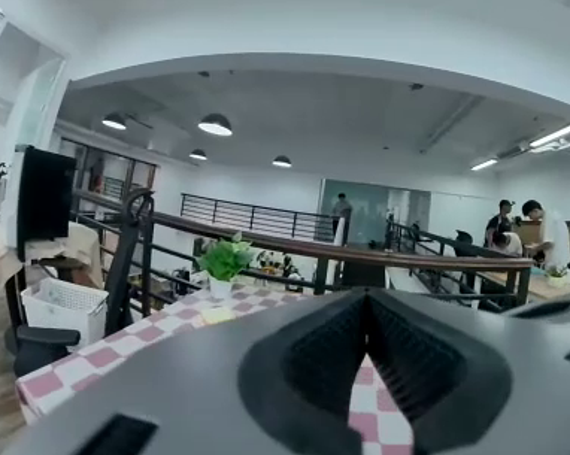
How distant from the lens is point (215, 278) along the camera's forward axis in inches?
38.31

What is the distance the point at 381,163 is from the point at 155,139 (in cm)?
581.7

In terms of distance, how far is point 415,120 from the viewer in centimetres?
357.3

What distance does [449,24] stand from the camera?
84.1 cm

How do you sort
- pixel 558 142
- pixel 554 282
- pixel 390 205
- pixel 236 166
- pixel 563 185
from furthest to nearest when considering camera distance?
pixel 236 166
pixel 390 205
pixel 563 185
pixel 558 142
pixel 554 282

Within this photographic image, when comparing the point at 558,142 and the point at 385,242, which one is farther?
the point at 385,242

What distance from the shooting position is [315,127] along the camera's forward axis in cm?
487.3

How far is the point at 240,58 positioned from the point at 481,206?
21.278 ft

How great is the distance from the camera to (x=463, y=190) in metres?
4.683

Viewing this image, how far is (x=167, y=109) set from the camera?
507.9 centimetres

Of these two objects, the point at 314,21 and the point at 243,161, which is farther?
the point at 243,161

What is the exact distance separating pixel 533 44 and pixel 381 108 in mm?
3034

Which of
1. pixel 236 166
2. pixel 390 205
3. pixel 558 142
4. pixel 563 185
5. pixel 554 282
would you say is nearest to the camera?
pixel 554 282

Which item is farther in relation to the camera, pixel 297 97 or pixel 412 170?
pixel 412 170

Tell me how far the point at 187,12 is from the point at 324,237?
581.7 cm

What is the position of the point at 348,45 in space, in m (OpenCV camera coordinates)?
(0.326, -1.144, 1.093)

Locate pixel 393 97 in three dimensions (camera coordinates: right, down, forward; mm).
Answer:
(1746, -2213, 3090)

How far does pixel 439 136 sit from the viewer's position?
3.742 metres

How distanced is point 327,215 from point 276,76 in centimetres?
406.2

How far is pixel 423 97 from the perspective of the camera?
283.0 cm

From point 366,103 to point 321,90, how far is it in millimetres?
876

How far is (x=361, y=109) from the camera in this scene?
372.6cm

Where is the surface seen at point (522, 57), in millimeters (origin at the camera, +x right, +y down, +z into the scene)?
(1568, -1145, 670)
